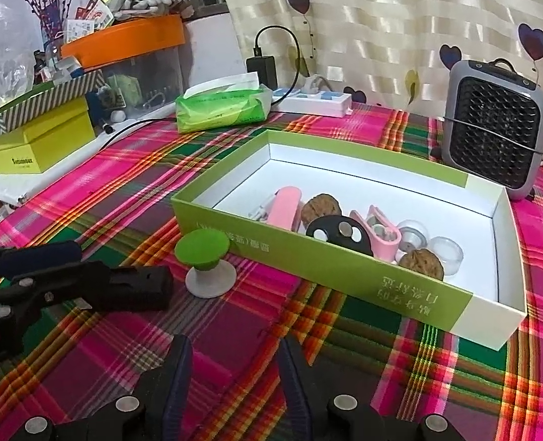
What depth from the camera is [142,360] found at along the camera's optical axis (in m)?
0.148

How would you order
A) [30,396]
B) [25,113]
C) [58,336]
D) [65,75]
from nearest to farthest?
[30,396], [58,336], [25,113], [65,75]

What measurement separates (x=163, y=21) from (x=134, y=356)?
0.635 meters

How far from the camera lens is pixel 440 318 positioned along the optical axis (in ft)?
0.494

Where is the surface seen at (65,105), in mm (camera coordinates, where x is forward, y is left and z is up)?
(434, 350, 221)

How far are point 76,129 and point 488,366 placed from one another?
0.640 metres

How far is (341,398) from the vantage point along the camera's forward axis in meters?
0.075

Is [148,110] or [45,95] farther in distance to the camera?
[148,110]

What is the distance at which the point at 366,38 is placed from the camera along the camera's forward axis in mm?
461

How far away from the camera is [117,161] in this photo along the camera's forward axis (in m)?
0.387

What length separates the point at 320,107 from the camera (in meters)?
0.461

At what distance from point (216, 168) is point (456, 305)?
203 mm

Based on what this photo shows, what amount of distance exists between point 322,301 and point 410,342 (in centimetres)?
5.8

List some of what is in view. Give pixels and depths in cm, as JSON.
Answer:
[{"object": "block", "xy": [202, 248], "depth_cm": 17.7}]

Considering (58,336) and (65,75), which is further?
(65,75)

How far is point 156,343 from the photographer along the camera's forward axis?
15.7cm

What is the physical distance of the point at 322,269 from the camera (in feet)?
0.584

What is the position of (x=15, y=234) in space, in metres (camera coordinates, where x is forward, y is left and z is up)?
(0.270, 0.294, -0.004)
